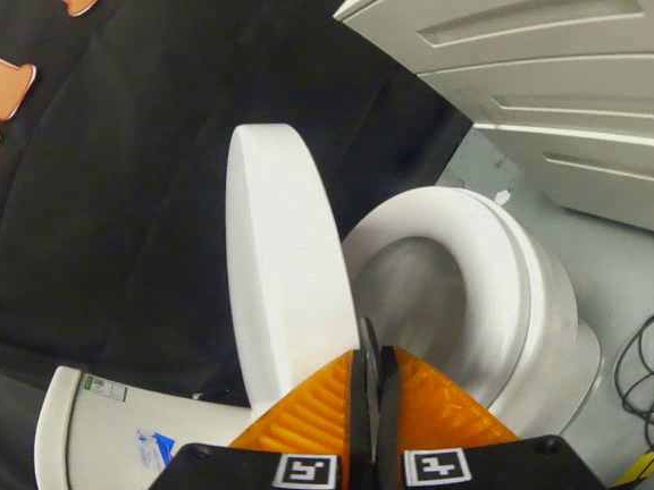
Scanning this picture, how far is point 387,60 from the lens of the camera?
968 mm

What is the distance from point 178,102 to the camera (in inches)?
32.16

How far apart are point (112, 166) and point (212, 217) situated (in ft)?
1.023

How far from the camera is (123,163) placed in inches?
32.03

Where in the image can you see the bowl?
[476,282]

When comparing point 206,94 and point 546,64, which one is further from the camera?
point 206,94

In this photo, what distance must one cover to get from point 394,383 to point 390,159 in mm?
1078

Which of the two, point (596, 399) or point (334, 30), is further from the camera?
point (334, 30)

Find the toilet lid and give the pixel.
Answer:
[283, 259]

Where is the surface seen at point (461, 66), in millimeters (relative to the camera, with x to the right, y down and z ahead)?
(138, -214, 328)

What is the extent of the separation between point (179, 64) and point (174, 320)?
81.4cm

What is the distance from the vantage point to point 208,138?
882 millimetres

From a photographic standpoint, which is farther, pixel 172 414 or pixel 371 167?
pixel 371 167

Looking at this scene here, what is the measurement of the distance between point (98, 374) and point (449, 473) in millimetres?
1297

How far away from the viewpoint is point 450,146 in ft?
3.889

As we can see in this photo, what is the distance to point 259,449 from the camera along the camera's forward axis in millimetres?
87

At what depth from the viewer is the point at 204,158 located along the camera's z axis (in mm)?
896

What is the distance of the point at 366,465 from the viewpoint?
79 millimetres

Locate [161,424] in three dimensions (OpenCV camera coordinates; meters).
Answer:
(-0.254, 0.314, 0.457)
